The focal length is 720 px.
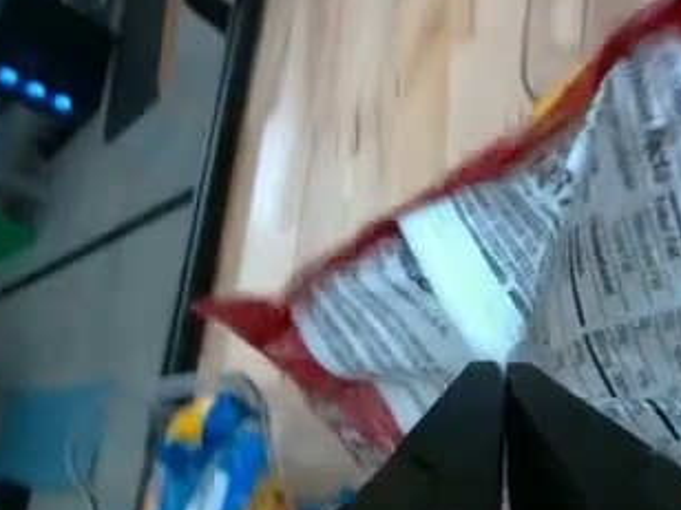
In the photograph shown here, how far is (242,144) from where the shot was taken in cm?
61.2

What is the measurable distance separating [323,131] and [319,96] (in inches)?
1.47

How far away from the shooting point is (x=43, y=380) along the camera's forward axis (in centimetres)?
256.6

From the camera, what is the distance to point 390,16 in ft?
1.747

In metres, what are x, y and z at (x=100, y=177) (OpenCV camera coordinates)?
(-0.924, -0.300, 2.939)

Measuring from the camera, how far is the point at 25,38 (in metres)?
3.482

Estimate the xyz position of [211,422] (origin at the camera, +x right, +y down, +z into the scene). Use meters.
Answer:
(-0.058, 0.078, 0.338)

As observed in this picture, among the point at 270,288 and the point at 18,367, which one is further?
the point at 18,367

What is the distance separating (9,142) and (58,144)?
1.357 feet

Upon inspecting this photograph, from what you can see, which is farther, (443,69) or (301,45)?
(301,45)

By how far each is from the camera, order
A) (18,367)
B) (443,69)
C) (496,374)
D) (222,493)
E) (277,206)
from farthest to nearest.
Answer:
(18,367) → (277,206) → (443,69) → (222,493) → (496,374)

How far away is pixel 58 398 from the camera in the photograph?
243.9cm

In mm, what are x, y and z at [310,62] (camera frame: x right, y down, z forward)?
(-22, -154, 584)

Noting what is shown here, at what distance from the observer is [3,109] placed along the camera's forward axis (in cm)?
363.4

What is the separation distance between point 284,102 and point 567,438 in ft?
1.769

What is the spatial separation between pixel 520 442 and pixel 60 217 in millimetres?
3168

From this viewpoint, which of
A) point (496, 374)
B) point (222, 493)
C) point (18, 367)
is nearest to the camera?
point (496, 374)

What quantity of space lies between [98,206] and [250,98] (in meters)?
2.355

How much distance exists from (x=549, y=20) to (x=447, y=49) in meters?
0.077

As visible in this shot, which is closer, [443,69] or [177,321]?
[443,69]

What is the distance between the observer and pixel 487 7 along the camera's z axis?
462 mm

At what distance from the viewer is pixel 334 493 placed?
1.266 ft

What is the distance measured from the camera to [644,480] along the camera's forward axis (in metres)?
0.064
